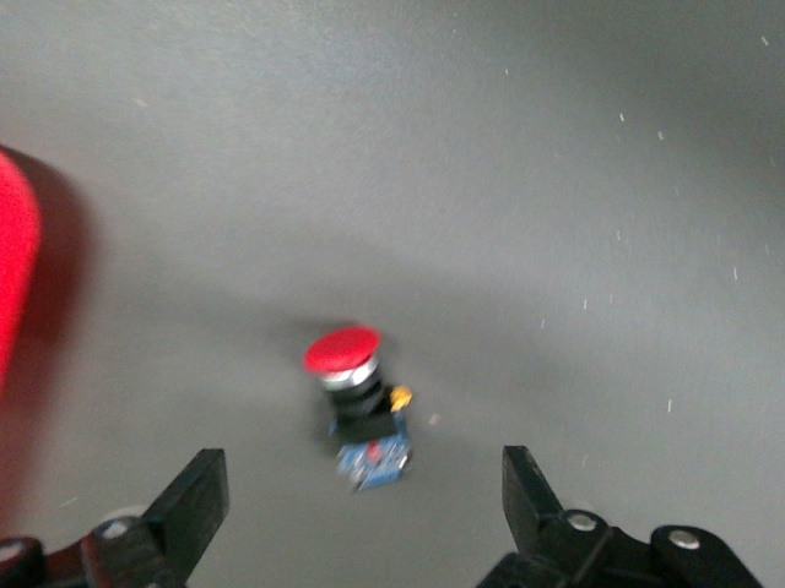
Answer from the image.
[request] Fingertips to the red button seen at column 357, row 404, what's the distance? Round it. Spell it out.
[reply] seven centimetres
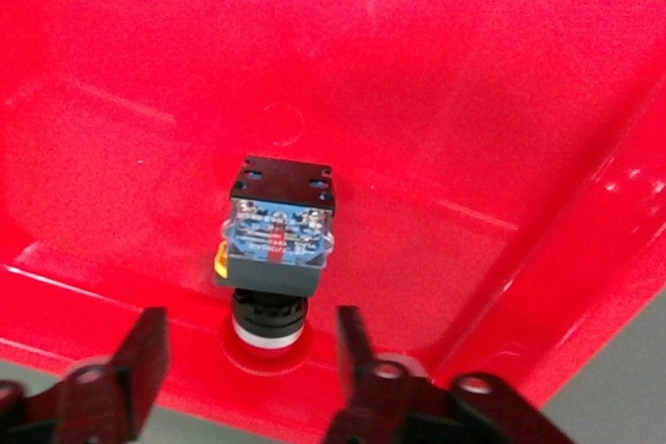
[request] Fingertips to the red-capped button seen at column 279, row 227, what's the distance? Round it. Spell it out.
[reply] five centimetres
